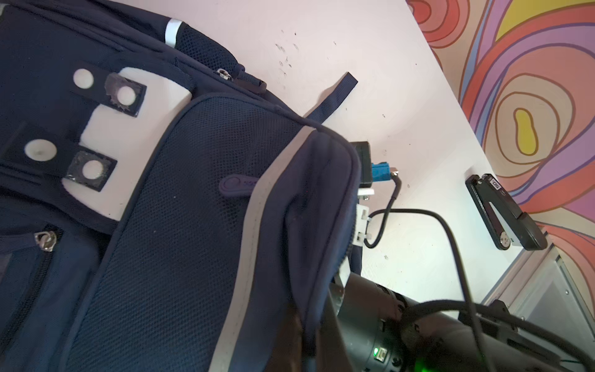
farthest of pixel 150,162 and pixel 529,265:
Pixel 529,265.
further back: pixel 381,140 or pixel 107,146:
Pixel 381,140.
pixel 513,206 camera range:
37.6 cm.
